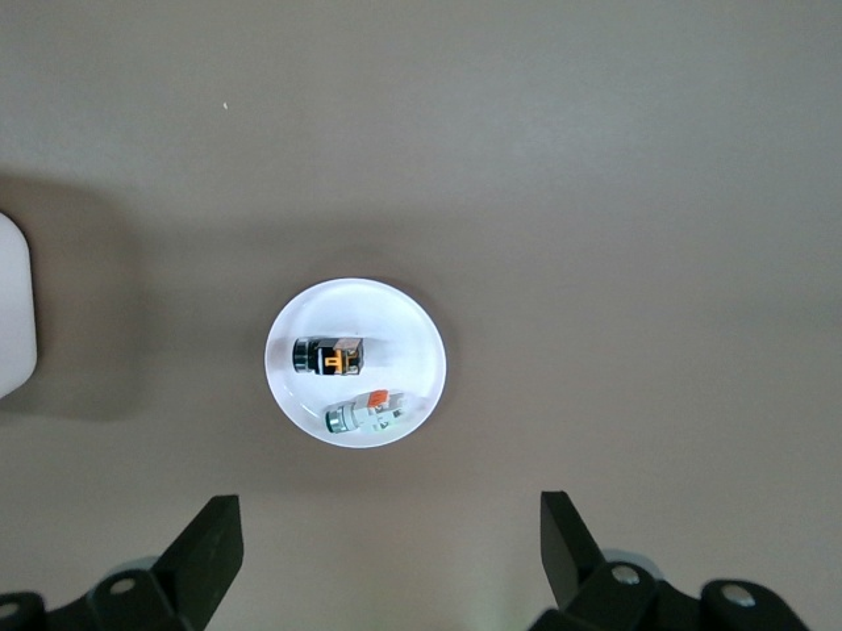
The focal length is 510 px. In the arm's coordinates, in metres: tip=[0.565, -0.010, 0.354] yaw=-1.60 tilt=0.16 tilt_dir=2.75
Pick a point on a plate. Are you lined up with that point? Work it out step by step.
Plate: at (404, 360)
Going straight down, the gripper lands at: (428, 283)
Gap right in the image: about -0.026 m
Gap up in the image: about -0.081 m
Image right, in the arm's axes = (cos(yaw), sin(yaw)) = (cos(-1.60), sin(-1.60)) = (-0.029, -1.000)
Image up, in the arm's axes = (-sin(yaw), cos(yaw)) = (1.000, -0.029)
Move = gap right * image right + gap up * image up = -0.026 * (-0.029, -1.000) + (-0.081) * (1.000, -0.029) = (-0.080, 0.028) m
New position = tip + move = (0.565, -0.010) + (-0.080, 0.028) = (0.485, 0.018) m
Length of the move = sqrt((-0.080)^2 + 0.028^2) = 0.085 m
Lined up (within 0.02 m)? 0.085 >= 0.02, so no
